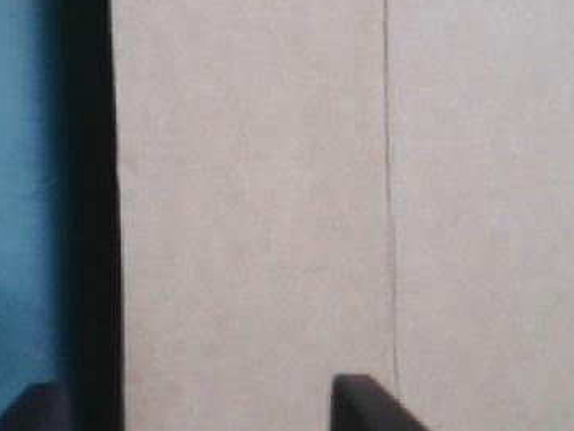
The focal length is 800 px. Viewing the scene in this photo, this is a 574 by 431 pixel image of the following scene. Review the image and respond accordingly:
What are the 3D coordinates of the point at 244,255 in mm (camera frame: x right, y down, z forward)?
(-9, 9, 177)

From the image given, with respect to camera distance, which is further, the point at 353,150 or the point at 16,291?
the point at 353,150

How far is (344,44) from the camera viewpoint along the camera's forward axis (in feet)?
0.653

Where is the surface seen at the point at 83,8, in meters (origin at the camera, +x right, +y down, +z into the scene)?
(-0.039, -0.040, 0.151)

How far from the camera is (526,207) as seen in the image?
0.846ft

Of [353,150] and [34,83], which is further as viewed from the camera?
[353,150]

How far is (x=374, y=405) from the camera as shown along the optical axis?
0.106 m

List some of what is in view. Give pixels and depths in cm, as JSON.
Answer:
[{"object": "box", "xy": [249, 204], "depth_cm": 17.8}]

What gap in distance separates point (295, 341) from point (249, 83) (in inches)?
2.40

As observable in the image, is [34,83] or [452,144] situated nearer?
[34,83]

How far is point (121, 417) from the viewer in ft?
0.508

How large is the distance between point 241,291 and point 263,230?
1.5 centimetres

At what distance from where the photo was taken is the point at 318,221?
193mm

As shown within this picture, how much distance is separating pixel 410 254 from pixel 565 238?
0.261 ft

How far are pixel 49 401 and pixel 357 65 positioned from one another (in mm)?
126

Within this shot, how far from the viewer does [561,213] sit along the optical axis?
273 millimetres

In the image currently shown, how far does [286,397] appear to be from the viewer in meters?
0.186

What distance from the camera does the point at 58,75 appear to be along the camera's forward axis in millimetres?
148
